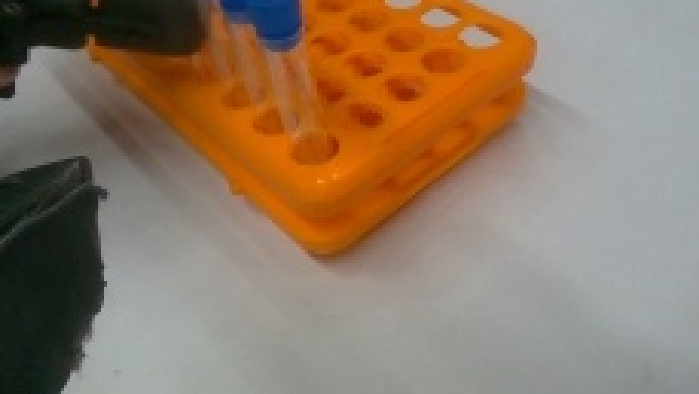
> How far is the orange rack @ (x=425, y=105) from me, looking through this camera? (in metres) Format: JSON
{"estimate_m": 0.244}
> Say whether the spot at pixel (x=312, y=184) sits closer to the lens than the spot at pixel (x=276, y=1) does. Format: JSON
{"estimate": false}
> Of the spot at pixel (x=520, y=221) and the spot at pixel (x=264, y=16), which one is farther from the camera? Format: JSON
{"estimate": "spot at pixel (x=520, y=221)"}
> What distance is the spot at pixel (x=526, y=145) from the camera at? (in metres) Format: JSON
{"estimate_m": 0.292}
